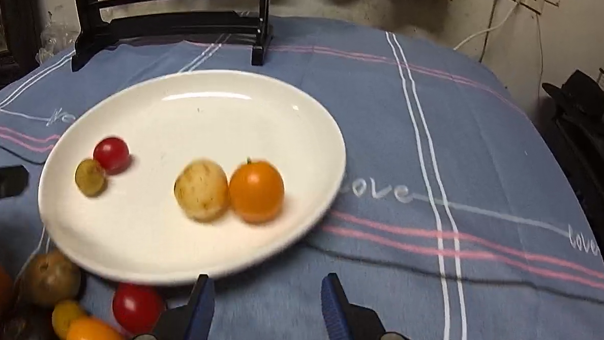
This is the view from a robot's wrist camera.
In this photo, of the big orange @ (254, 187) and the black stand @ (96, 35), the more distant one is the black stand.
In reality, the big orange @ (254, 187) is 4 centimetres wide.
The big orange @ (254, 187) and the black stand @ (96, 35) are 53 centimetres apart.
